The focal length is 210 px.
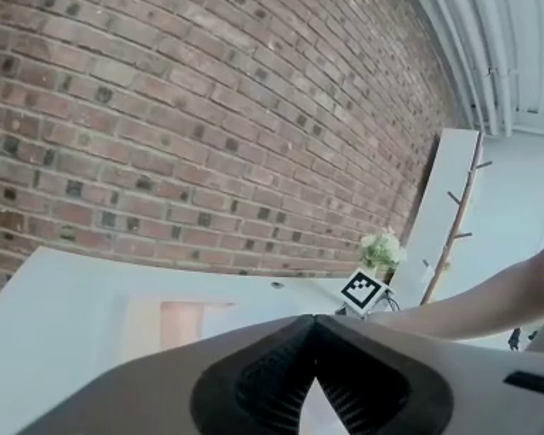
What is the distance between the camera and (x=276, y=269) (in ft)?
2.795

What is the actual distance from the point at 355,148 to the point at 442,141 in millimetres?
920

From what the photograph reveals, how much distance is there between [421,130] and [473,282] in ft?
5.671

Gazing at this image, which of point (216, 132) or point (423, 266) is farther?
point (423, 266)

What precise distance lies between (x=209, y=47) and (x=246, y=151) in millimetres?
318

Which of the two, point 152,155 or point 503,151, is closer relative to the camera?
point 152,155

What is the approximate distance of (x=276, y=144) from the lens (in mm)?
690

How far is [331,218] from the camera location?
92.7cm

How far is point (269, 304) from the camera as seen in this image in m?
0.615

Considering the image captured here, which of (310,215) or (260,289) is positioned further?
(310,215)

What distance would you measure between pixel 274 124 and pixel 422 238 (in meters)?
1.223

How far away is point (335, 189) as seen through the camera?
886 millimetres

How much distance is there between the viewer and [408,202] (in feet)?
4.195

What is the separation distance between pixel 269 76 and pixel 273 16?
207 millimetres

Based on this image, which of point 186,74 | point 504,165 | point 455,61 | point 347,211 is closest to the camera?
point 186,74

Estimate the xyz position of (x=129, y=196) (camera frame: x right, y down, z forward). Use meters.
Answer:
(-0.376, -0.051, 0.534)

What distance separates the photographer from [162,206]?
584mm

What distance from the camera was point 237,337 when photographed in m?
0.089

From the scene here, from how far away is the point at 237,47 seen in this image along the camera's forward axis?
531 mm

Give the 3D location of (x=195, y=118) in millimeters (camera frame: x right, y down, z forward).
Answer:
(-216, -265, 554)

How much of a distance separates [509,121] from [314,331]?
9.079 feet

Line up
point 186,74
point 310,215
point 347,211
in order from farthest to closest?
point 347,211 → point 310,215 → point 186,74

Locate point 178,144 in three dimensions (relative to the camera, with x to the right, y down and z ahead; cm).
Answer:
(-25.6, -19.2, 55.4)
